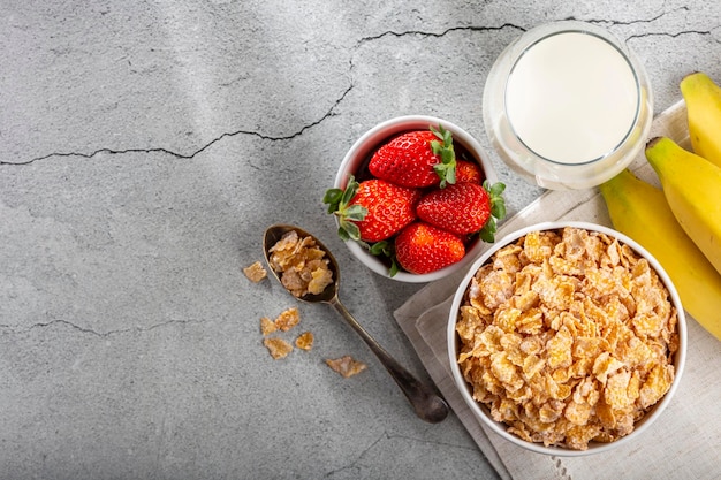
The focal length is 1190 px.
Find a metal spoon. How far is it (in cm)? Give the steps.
Position in the image: (392, 365)
Edges: (272, 227), (440, 420)
Size in the image = sqrt((440 - 272)**2 + (420 - 227)**2) = 256 px
Actual size ~ 15.1 cm
Distance = focal length * actual size / size in the image = 1190 * 15.1 / 256 = 70.2 cm
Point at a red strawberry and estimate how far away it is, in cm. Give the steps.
Position in the image: (372, 208)
Edges: (328, 211), (414, 207)
Size in the image = sqrt((414 - 328)**2 + (211 - 207)**2) = 86 px
Actual size ~ 4.6 cm
Distance = focal length * actual size / size in the image = 1190 * 4.6 / 86 = 63.7 cm
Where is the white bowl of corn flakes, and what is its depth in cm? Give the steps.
Position in the image: (566, 337)
Edges: (450, 310), (683, 367)
Size in the image = sqrt((683 - 450)**2 + (367 - 310)**2) = 240 px
Actual size ~ 12.7 cm
Distance = focal length * actual size / size in the image = 1190 * 12.7 / 240 = 63.0 cm
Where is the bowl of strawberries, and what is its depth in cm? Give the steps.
Position in the image: (416, 198)
Edges: (324, 198), (503, 203)
Size in the image = sqrt((503 - 324)**2 + (203 - 198)**2) = 179 px
Actual size ~ 9.7 cm
Distance = focal length * actual size / size in the image = 1190 * 9.7 / 179 = 64.5 cm
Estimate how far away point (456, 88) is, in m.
0.715
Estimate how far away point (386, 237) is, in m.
0.642
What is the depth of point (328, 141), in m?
0.720
